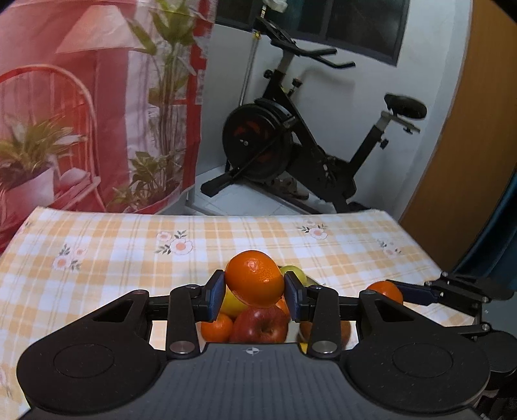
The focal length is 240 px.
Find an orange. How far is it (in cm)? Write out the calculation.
Location: (254, 277)
Endpoints: (235, 255), (275, 303)
Size in the image = sqrt((275 - 235)**2 + (303 - 255)**2) = 62 px
True size ~ 3.9 cm
Depth = focal length * true size / size in the image = 240 * 3.9 / 62 = 15.1 cm
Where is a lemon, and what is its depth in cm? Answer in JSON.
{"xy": [232, 307], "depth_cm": 26.8}
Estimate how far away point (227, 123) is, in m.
1.393
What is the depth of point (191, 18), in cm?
57.7
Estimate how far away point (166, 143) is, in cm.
80.0
